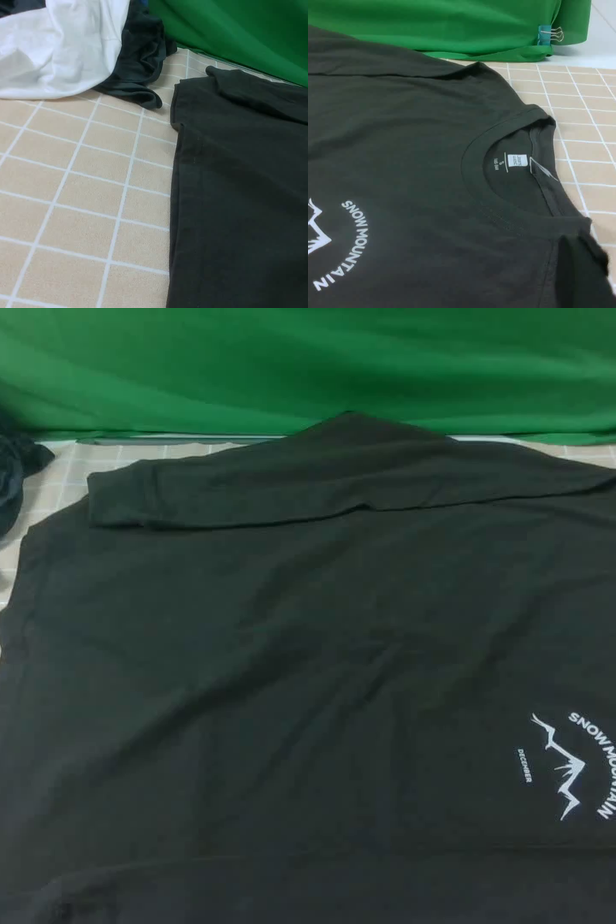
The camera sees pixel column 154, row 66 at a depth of 48.9 centimetres.
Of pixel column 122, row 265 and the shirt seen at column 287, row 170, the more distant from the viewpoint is the shirt seen at column 287, row 170.
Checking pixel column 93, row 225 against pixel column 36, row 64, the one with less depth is pixel column 93, row 225.
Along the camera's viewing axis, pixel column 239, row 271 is 28.3 centimetres out.
